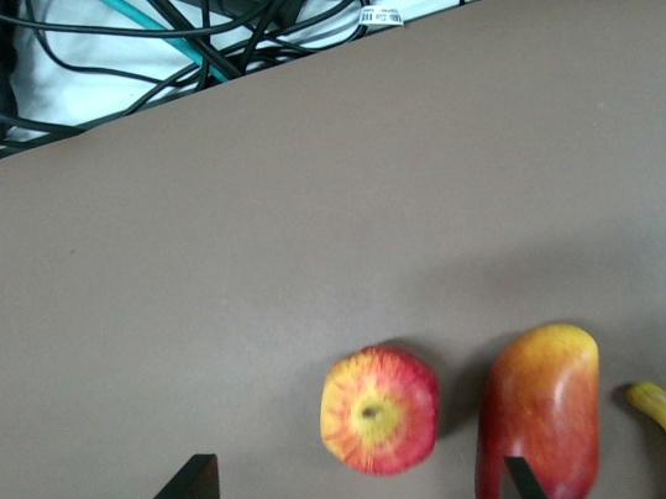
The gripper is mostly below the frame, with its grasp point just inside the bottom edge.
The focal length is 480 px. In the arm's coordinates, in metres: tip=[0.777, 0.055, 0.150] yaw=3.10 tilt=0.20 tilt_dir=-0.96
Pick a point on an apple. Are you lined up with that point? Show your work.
Apple: pixel (378, 408)
Going straight down, the gripper lands at: (389, 432)
Offset right in the picture ≈ -0.006 m
Offset up in the picture ≈ 0.013 m
Picture right, in the arm's axes = (cos(yaw), sin(yaw)) = (cos(3.10), sin(3.10)) = (-0.999, 0.042)
Picture up, in the arm's axes = (-sin(yaw), cos(yaw)) = (-0.042, -0.999)
Move = offset right · picture right + offset up · picture up = -0.006 · (-0.999, 0.042) + 0.013 · (-0.042, -0.999) = (0.005, -0.013) m
Target = tip + move = (0.777, 0.055) + (0.005, -0.013) = (0.782, 0.042) m
Length of the move = √(0.005² + (-0.013)²) = 0.014 m
Lined up (within 0.02 m)? 0.014 < 0.02, so yes
